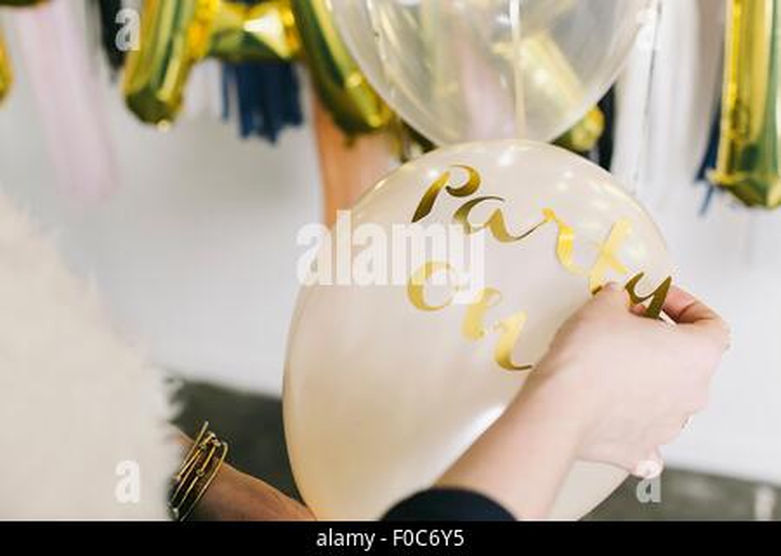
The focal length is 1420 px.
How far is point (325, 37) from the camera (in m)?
1.150
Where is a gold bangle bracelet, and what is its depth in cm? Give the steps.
Pixel: (196, 473)
Endpoints: (174, 518), (216, 435)
Apparent size = sqrt((216 - 174)**2 + (518 - 435)**2) = 93 px
Real size ~ 6.0 cm
Distance from the camera = focal length * real size / apparent size = 1420 * 6.0 / 93 = 91.6 cm
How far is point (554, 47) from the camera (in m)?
0.977
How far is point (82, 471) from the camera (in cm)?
79.1
